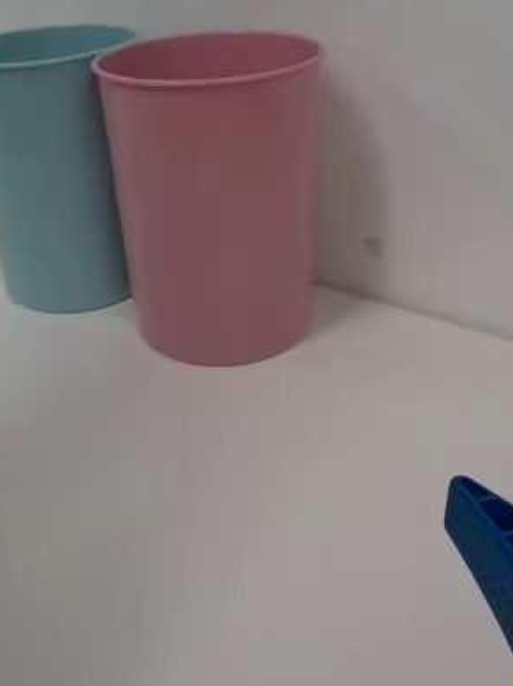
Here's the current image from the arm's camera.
Q1. From the light blue bin at (43,182), how far is the pink bin at (218,206)? A rough figure will do.
A1. 16 centimeters

Q2. From the spot at (204,382), how far is the spot at (71,488)? A rough figure will do.
A2. 13 centimeters

Q3. From the spot at (385,268), how far is the spot at (248,39)? A rough figure will do.
A3. 22 centimeters

